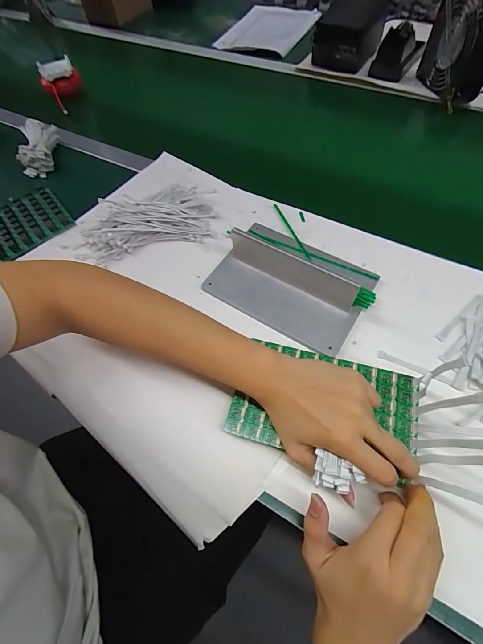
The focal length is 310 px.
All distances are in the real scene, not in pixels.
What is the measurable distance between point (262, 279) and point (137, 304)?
0.575 feet

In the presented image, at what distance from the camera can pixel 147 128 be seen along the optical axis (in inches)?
25.00

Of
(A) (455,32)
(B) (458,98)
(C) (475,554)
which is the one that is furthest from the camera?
(B) (458,98)

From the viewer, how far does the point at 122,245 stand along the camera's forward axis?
456 mm

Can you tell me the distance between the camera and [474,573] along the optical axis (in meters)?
0.276

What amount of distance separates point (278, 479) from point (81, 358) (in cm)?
27.3

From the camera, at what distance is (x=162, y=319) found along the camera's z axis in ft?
1.009

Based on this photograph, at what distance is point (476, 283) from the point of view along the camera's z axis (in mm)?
399

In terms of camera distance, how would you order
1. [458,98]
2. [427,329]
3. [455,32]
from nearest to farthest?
[427,329] → [455,32] → [458,98]

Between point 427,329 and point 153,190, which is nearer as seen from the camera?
point 427,329

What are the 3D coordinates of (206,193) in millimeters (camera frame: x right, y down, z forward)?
(-58, -213, 511)

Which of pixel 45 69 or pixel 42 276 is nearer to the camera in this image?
pixel 42 276

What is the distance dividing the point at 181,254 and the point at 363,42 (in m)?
0.593

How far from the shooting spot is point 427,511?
0.816ft

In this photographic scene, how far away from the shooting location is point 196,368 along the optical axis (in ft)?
1.061

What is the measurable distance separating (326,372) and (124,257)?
1.113 feet

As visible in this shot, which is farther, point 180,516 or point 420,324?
point 420,324

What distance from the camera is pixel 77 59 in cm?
93.0

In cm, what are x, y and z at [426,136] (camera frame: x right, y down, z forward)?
(37.9, -38.2, 63.3)

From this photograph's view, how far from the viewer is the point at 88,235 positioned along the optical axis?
1.533 feet

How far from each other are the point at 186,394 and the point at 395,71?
80.1 centimetres

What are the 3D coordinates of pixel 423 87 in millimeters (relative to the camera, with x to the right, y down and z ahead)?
(371, -477, 626)

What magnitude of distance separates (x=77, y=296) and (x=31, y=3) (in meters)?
1.200
